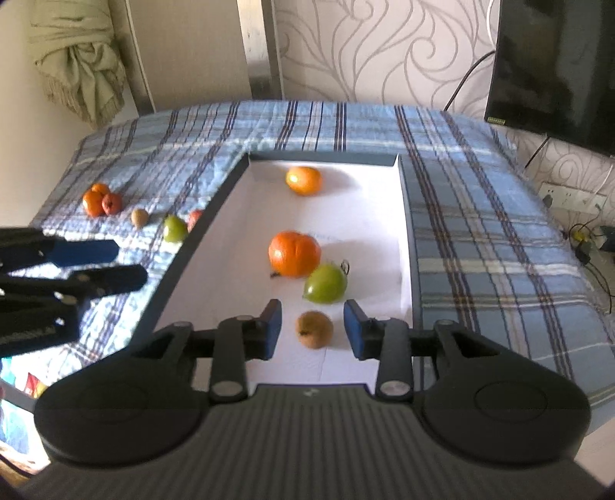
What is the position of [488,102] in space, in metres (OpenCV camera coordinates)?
(0.363, -0.275, 0.457)

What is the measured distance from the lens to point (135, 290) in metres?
0.152

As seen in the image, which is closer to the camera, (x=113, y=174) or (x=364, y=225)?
(x=364, y=225)

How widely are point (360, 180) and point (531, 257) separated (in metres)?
0.204

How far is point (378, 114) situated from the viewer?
1.470 ft

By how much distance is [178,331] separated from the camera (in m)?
0.077

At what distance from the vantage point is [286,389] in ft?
0.183

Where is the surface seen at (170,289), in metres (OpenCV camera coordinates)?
(-0.102, 0.038, 0.186)

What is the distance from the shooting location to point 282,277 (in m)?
0.230

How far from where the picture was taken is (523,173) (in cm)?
37.2

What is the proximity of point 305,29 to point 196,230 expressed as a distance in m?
0.511

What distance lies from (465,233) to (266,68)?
49.2 cm

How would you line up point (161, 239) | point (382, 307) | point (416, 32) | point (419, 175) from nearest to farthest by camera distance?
point (382, 307), point (161, 239), point (419, 175), point (416, 32)

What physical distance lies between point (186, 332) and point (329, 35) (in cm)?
61.8

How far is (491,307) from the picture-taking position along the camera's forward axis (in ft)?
0.623

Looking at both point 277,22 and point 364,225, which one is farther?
point 277,22

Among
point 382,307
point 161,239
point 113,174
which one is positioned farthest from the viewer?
point 113,174

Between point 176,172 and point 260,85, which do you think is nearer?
point 176,172

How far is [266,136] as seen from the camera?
42.5cm

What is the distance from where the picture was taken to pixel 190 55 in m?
0.503

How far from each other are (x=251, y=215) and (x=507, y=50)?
553mm

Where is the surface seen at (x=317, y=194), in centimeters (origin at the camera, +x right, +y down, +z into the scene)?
(0.6, -4.5, 30.4)

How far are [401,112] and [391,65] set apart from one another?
0.553 ft
